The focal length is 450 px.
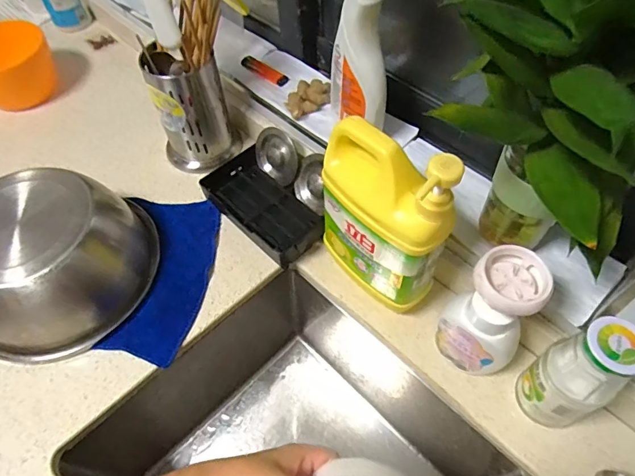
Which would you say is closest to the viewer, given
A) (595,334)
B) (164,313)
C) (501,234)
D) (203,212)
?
(595,334)

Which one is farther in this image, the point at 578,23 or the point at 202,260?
the point at 202,260

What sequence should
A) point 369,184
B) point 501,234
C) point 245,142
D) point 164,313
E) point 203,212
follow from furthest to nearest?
point 245,142 → point 203,212 → point 164,313 → point 501,234 → point 369,184

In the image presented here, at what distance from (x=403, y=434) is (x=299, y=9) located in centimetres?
65.4

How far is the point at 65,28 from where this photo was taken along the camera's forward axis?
0.97 metres

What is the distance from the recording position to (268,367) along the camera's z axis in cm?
74.7

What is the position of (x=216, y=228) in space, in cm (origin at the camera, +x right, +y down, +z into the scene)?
(-14.5, -1.4, 64.6)

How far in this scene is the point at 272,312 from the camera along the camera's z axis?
684mm

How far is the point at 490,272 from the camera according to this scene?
16.27 inches

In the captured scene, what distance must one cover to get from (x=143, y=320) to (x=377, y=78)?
414 millimetres

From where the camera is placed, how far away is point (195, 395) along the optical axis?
645 millimetres

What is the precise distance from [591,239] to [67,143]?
789 mm

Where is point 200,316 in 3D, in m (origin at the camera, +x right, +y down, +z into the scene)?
(-0.147, 0.099, 0.570)

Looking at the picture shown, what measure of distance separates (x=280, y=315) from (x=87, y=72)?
2.018 ft

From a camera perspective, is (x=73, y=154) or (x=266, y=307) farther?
(x=73, y=154)

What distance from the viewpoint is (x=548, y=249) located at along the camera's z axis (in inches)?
20.38

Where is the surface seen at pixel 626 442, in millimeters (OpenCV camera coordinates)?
(334, 221, 488)

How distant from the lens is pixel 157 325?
1.854ft

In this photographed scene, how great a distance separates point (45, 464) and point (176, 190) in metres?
0.39

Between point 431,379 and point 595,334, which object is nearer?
point 595,334

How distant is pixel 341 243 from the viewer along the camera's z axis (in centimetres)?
54.0

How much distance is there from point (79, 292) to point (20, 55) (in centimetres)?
49.5

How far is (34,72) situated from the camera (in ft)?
2.60
